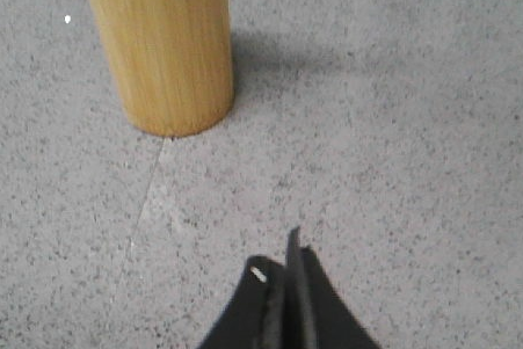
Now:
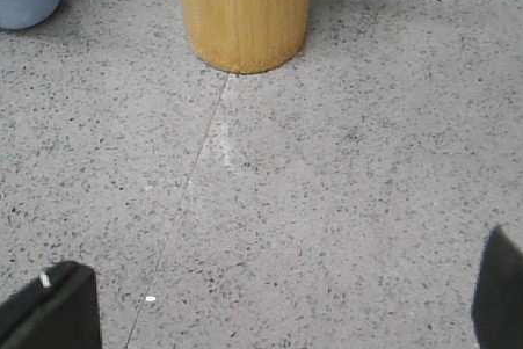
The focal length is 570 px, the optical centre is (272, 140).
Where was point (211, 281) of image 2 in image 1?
[158, 336]
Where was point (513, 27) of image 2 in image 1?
[419, 72]
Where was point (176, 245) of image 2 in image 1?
[122, 305]
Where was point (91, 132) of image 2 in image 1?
[33, 207]
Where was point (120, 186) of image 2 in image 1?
[63, 255]
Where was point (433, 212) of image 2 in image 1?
[362, 245]
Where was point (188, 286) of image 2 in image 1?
[136, 344]
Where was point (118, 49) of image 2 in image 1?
[57, 126]
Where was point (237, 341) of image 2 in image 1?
out of view
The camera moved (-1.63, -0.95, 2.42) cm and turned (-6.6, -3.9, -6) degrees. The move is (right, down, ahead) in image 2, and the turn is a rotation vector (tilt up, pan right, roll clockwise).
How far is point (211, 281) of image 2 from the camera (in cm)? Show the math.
Match in image 1: (158, 336)
Lens distortion: small
With the camera's turn undone = (158, 336) rotated by (6.6, 3.9, 6) degrees = (185, 253)
Shift in y = 253 - 281 = -28 px
Pixels from centre = 253 - 140 = 113 px
Depth = (focal length · move down - pixels from centre · move ahead) / shift = (570 · (-0.95) - 113 · 2.42) / (-28) = (-541.5 - 273.46) / (-28) = -814.96 / (-28) = 29.1 cm
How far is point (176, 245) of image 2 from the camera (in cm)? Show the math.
Match in image 1: (122, 305)
Lens distortion: small
With the camera's turn undone = (122, 305) rotated by (6.6, 3.9, 6) degrees = (154, 220)
Shift in y = 220 - 245 = -25 px
Pixels from centre = 220 - 140 = 80 px
Depth = (focal length · move down - pixels from centre · move ahead) / shift = (570 · (-0.95) - 80 · 2.42) / (-25) = (-541.5 - 193.6) / (-25) = -735.1 / (-25) = 29.4 cm
